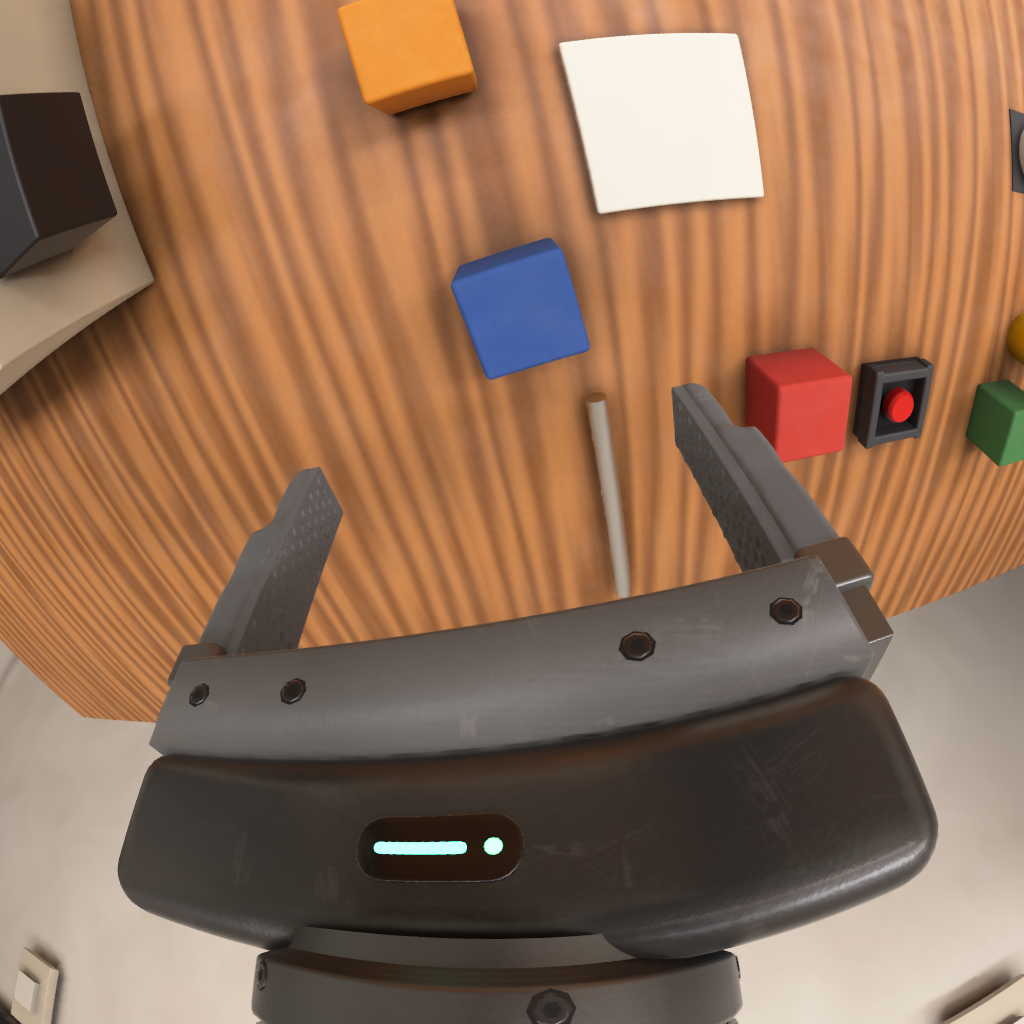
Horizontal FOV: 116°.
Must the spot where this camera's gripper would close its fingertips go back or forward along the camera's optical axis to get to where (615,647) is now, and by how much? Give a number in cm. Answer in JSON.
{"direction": "back", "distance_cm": 9.1}

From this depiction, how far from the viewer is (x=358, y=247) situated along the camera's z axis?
24.9 centimetres

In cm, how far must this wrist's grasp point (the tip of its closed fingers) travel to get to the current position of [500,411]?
17.0

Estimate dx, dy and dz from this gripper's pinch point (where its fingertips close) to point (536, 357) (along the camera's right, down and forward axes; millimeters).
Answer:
(18, -59, 93)

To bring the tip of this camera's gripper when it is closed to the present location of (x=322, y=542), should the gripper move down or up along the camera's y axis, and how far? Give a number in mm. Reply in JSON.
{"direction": "down", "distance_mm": 28}

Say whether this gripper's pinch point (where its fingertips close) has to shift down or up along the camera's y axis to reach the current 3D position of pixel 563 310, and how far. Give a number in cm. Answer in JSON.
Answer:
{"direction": "up", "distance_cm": 7.9}

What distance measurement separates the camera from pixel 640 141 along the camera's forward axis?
0.208 metres

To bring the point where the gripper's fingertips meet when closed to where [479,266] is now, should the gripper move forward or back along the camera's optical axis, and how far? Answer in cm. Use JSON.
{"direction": "forward", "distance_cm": 7.9}

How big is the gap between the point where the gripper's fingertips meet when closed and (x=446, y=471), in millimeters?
195

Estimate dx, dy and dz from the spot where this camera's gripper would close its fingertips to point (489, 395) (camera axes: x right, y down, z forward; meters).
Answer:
(-0.009, -0.054, 0.156)

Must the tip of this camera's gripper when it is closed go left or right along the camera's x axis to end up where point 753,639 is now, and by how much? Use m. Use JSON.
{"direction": "right", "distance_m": 0.036}

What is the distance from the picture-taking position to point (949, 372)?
29.0cm

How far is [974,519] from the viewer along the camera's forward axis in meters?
0.388

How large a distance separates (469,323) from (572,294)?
0.052m

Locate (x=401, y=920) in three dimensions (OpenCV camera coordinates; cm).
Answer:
(-1.1, 4.2, 3.9)

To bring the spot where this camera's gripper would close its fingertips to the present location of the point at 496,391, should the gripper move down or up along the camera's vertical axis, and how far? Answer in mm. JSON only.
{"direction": "up", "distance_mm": 57}

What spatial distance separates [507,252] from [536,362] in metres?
0.063

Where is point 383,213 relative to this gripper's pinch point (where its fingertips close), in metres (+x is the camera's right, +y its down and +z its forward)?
(-0.065, -0.145, 0.084)

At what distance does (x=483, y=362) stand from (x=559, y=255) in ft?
0.217

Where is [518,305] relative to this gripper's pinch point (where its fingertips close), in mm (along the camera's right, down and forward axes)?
(8, -81, 76)
